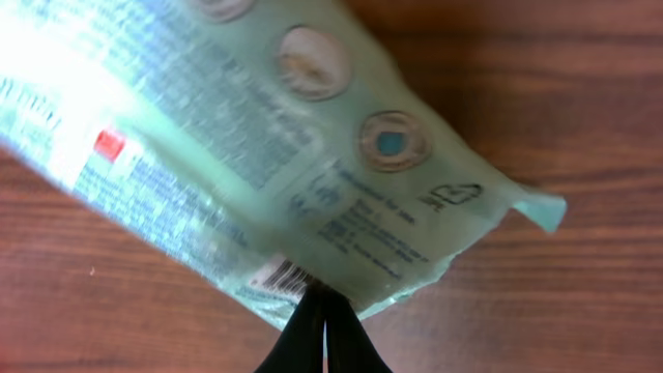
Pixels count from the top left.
> Move the jaws to point at the green packet: how far each way? Answer in a sentence.
Pointing the fingers straight at the green packet calls for a shift of 2.2 centimetres to the left and 5.6 centimetres up.
> what depth is the green packet at
Answer in a sentence.
The camera is separated from the green packet by 6.9 centimetres.
